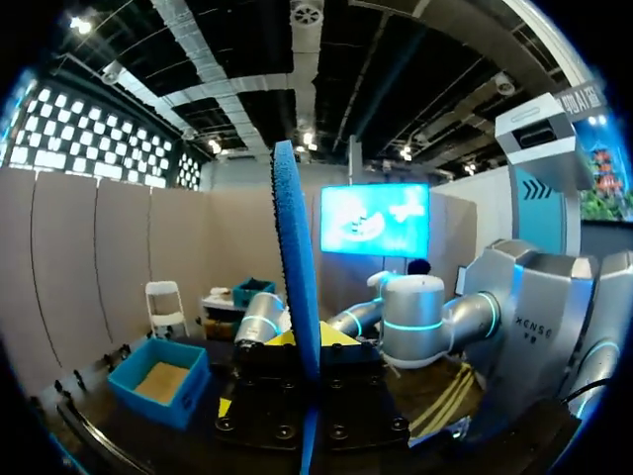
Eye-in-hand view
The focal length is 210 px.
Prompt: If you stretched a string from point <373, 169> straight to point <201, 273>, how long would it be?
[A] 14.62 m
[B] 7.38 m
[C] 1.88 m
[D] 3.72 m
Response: [B] 7.38 m

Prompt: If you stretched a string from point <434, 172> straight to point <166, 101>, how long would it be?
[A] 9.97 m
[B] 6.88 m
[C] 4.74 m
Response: [A] 9.97 m

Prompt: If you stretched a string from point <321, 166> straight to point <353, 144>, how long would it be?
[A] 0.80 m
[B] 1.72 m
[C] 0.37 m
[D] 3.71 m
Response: [B] 1.72 m

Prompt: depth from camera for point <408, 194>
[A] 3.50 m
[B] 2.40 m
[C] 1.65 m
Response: [C] 1.65 m

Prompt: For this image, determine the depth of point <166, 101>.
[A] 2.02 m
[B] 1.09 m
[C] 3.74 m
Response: [C] 3.74 m

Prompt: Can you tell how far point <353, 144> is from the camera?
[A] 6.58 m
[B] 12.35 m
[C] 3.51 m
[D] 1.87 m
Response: [A] 6.58 m

